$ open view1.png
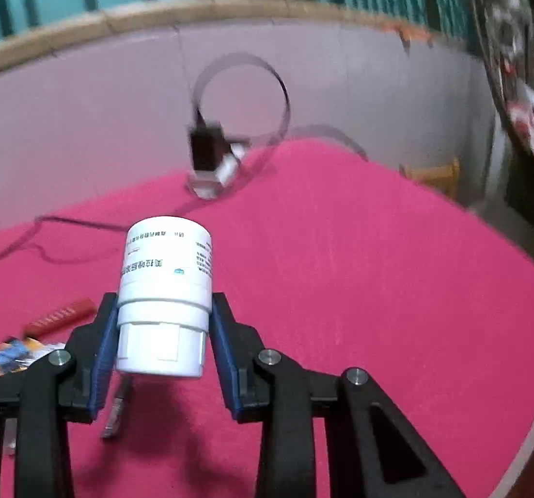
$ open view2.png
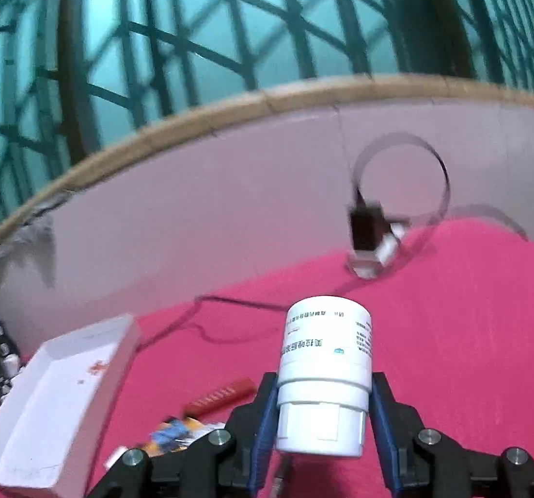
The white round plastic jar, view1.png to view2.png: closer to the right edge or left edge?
Right edge
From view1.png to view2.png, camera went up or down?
Up
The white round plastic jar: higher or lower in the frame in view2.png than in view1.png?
Lower
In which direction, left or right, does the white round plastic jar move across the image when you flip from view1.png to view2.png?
Right
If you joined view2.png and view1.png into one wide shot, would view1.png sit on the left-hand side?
No
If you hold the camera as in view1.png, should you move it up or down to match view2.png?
Up
